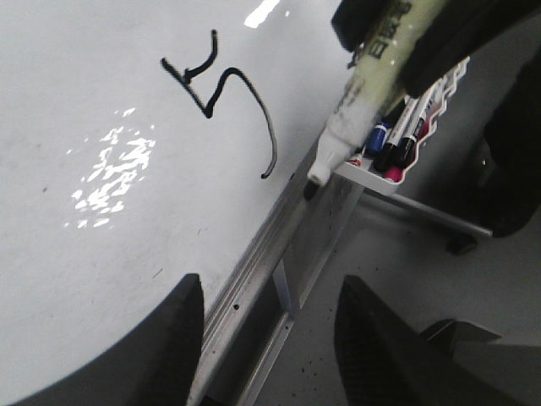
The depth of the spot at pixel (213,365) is 0.20 metres.
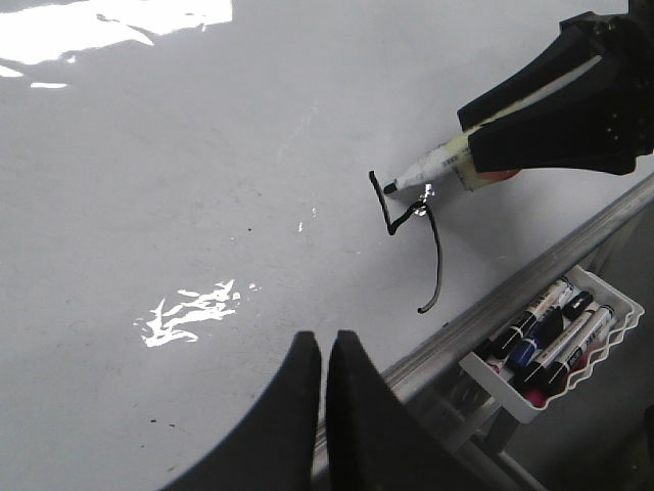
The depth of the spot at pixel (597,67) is 0.24 metres.
